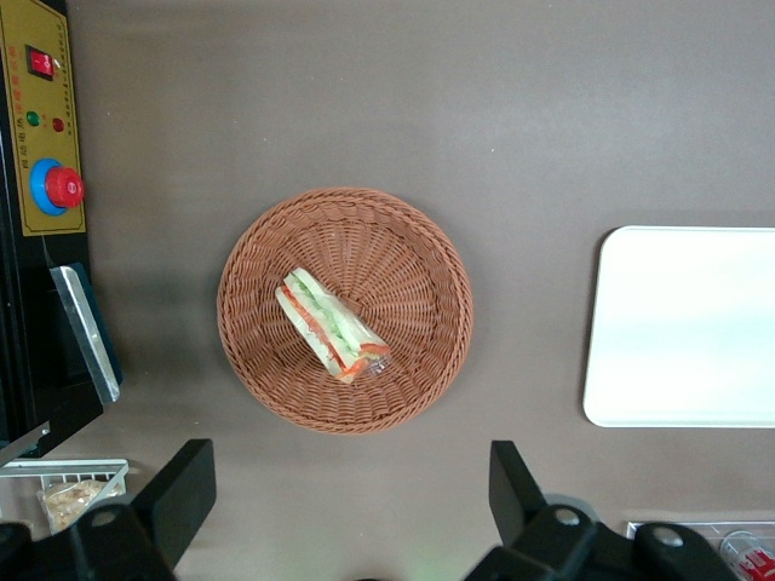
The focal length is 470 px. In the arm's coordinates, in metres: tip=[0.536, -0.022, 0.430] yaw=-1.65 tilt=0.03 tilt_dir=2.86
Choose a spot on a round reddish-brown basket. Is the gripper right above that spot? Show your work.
Round reddish-brown basket: pixel (411, 254)
Spot straight below the gripper: (380, 274)
Gap right in the picture ~ 0.036 m
Gap up in the picture ~ 0.024 m
Picture right, in the arm's axes = (cos(yaw), sin(yaw)) = (cos(-1.65), sin(-1.65)) = (-0.079, -0.997)
Picture up, in the arm's axes = (-sin(yaw), cos(yaw)) = (0.997, -0.079)
Move = gap right * picture right + gap up * picture up = 0.036 * (-0.079, -0.997) + 0.024 * (0.997, -0.079) = (0.021, -0.038) m
New position = tip + move = (0.536, -0.022) + (0.021, -0.038) = (0.557, -0.060) m
Length of the move = sqrt(0.021**2 + (-0.038)**2) = 0.043 m
Lined up (within 0.02 m)? 0.043 >= 0.02, so no
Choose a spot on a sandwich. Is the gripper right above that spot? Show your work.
Sandwich: pixel (328, 323)
Spot straight below the gripper: (380, 274)
Gap right in the picture ~ -0.055 m
Gap up in the picture ~ -0.041 m
Picture right, in the arm's axes = (cos(yaw), sin(yaw)) = (cos(-1.65), sin(-1.65)) = (-0.079, -0.997)
Picture up, in the arm's axes = (-sin(yaw), cos(yaw)) = (0.997, -0.079)
Move = gap right * picture right + gap up * picture up = -0.055 * (-0.079, -0.997) + (-0.041) * (0.997, -0.079) = (-0.037, 0.058) m
New position = tip + move = (0.536, -0.022) + (-0.037, 0.058) = (0.499, 0.036) m
Length of the move = sqrt((-0.037)**2 + 0.058**2) = 0.069 m
Lined up (within 0.02 m)? 0.069 >= 0.02, so no
